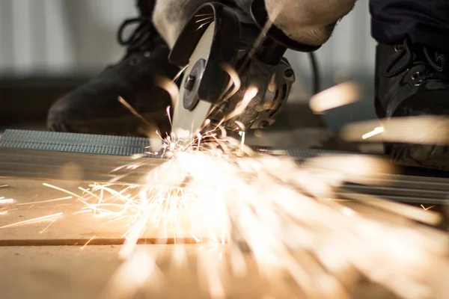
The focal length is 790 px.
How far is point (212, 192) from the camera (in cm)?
69.7
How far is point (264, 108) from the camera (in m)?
0.720
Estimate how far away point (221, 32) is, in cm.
67.0
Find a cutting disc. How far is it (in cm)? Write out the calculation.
Pixel: (202, 107)
Endpoints: (184, 137), (212, 22)
Size in pixels = √((212 − 184)² + (137 − 22)²) = 118 px
Real size ≈ 10.9 cm
Distance = focal length × real size / size in pixels = 790 × 10.9 / 118 = 73.0 cm
